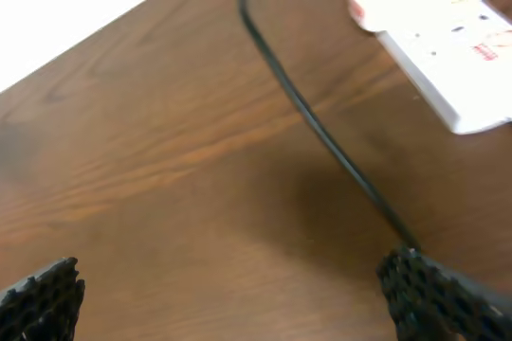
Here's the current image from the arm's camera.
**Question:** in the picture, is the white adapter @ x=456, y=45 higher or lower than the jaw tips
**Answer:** Higher.

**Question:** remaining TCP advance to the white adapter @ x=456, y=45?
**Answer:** 6in.

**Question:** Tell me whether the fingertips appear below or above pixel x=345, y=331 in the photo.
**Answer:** Above.

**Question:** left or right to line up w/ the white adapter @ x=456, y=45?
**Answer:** Right.

